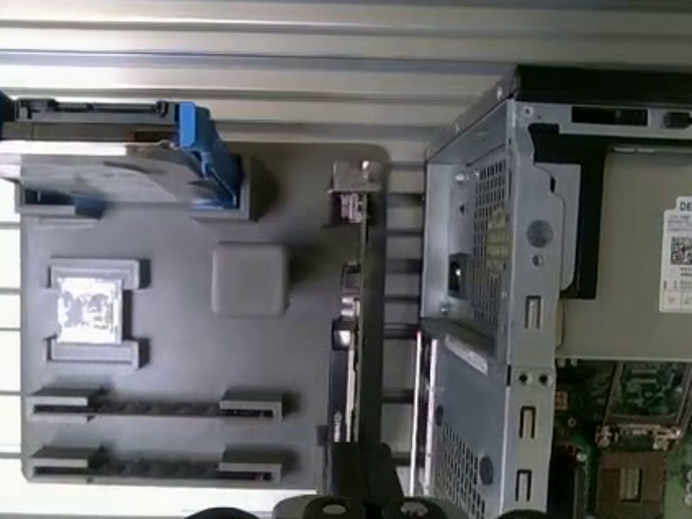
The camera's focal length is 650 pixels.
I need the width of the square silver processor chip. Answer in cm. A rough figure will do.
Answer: 4 cm
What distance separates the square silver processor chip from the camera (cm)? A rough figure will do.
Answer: 37 cm
